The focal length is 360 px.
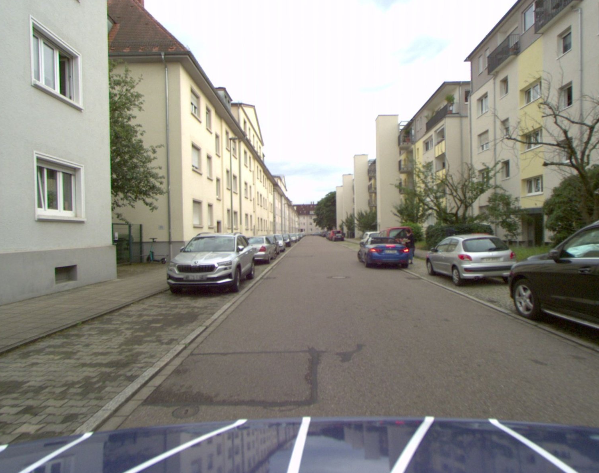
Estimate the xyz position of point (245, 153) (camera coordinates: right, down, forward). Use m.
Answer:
(-5.11, -7.81, 34.39)

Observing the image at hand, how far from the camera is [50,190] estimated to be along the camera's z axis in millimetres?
9678

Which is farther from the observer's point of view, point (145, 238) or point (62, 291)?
point (145, 238)

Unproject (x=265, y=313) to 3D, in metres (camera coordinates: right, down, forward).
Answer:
(-0.71, 1.62, 7.66)

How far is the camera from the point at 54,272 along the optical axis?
29.4 feet

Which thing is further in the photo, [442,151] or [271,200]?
[271,200]

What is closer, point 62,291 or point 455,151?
point 62,291

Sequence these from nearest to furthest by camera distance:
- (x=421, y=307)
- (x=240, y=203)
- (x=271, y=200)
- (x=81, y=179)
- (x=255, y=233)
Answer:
(x=421, y=307) < (x=81, y=179) < (x=240, y=203) < (x=255, y=233) < (x=271, y=200)

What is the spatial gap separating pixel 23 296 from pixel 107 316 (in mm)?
2226

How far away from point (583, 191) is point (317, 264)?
37.9 ft

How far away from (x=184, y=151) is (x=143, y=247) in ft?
17.2

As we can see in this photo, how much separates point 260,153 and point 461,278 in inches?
1572

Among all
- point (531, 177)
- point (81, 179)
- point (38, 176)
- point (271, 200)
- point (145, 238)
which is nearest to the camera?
point (38, 176)

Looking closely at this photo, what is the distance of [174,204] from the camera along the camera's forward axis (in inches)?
715

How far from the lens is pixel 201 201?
21.2m

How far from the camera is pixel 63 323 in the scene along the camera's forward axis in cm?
683

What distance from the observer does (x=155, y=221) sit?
1823 cm

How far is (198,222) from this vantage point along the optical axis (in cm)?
2122

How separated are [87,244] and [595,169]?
1857 centimetres

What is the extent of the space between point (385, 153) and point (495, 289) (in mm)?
38117

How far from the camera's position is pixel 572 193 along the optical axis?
13562 mm

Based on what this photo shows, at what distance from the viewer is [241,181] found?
3301 centimetres

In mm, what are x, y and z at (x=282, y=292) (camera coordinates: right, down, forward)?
(-466, 1589, 10377)
